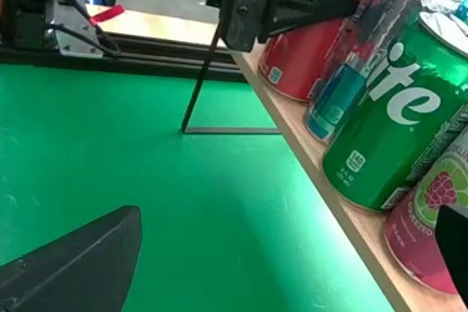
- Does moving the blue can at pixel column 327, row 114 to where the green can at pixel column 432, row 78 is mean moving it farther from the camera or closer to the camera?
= closer
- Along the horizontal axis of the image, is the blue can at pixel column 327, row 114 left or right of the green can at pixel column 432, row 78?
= left
